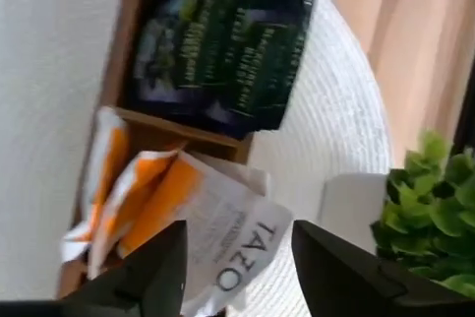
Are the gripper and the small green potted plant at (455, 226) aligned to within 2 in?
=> no
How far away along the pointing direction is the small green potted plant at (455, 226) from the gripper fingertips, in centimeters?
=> Approximately 1.1 cm.
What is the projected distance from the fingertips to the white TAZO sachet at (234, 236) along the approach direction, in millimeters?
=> That'd be 24 mm.
